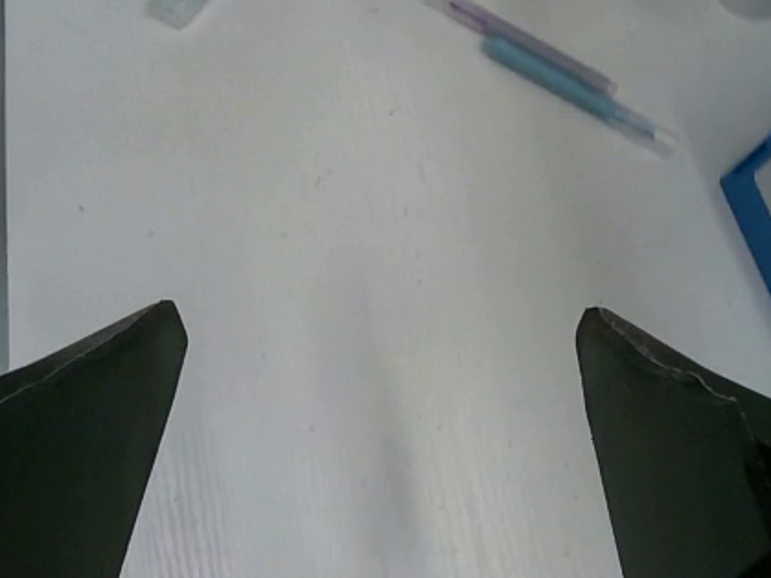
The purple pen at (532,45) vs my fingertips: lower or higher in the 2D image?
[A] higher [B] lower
A
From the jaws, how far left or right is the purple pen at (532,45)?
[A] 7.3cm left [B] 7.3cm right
B
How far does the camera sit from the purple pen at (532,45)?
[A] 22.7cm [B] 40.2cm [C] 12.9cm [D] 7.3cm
B
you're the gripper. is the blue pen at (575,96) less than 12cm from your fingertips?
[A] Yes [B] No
B
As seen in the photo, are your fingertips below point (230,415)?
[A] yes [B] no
B
